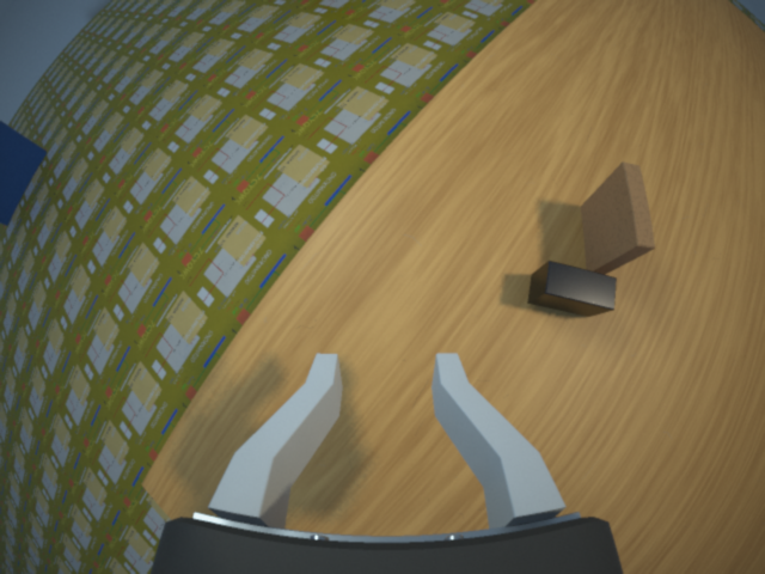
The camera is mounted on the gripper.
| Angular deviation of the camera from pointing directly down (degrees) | 13° |
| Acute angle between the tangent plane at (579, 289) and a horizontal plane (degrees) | 0° |
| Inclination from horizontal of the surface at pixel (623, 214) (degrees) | 90° |
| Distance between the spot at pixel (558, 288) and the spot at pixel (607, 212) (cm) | 7.4 centimetres |
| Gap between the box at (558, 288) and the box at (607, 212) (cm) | 1.1 centimetres |
